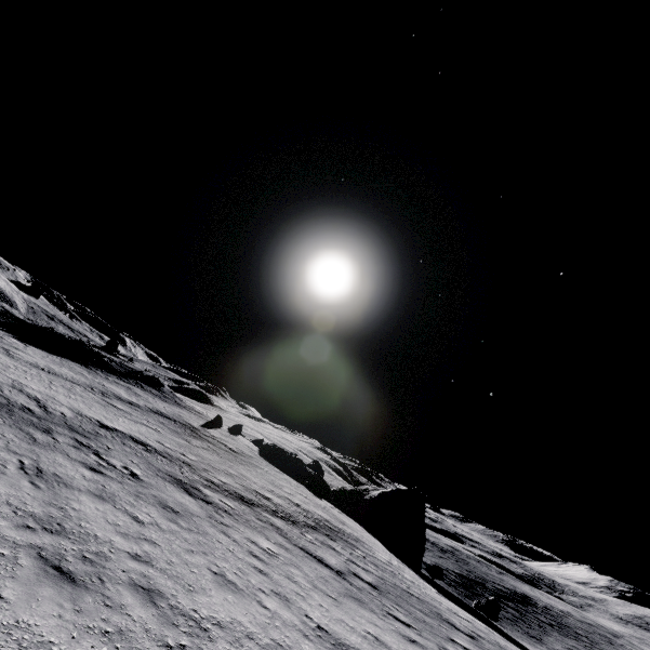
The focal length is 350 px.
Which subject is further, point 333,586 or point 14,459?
point 333,586

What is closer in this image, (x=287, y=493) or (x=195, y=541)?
(x=195, y=541)

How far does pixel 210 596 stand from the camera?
7705 mm

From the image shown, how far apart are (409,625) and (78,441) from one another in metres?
14.2

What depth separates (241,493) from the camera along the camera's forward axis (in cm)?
1854

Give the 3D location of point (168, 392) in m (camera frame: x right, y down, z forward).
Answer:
(-22.40, 9.76, 48.72)

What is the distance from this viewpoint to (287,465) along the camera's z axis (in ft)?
134

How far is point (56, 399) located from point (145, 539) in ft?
45.0

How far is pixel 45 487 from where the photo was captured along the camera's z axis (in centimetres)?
871

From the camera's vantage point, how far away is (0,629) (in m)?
4.46

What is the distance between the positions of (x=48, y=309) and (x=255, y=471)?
62.9 m

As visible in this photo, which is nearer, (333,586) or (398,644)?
(398,644)

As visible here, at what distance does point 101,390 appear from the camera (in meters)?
28.4

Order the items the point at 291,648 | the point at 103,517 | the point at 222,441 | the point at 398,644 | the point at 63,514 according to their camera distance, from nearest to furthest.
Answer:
the point at 291,648 < the point at 63,514 < the point at 103,517 < the point at 398,644 < the point at 222,441

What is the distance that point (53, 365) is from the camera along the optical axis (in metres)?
29.2

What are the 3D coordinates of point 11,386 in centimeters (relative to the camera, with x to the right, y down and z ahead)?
(-1498, 301, 1621)

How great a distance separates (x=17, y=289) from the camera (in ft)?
202

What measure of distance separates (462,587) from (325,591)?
172ft

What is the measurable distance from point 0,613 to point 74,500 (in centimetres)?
459

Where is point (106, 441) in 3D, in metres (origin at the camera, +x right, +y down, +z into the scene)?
(-9.89, 5.34, 15.35)

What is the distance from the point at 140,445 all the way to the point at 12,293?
56.1 meters

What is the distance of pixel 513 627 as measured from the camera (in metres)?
44.6

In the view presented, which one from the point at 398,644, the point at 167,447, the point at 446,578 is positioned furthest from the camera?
the point at 446,578
